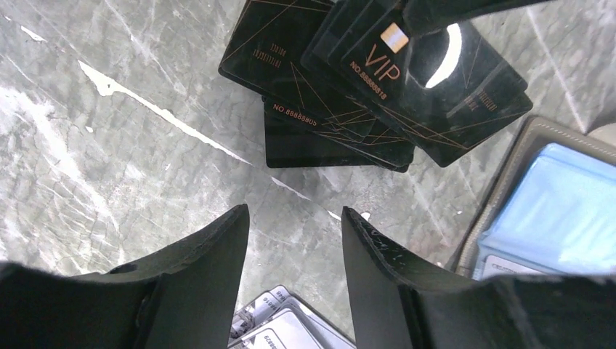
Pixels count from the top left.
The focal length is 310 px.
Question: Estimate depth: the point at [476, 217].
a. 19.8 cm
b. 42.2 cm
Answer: a

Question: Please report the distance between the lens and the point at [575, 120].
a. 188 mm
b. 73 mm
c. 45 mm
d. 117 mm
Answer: a

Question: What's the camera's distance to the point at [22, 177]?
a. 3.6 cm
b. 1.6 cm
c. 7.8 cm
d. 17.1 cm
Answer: d

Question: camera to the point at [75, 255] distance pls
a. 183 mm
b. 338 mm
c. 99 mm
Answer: a

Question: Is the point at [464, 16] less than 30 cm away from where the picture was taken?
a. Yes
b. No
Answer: a

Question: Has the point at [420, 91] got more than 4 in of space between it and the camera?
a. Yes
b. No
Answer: a

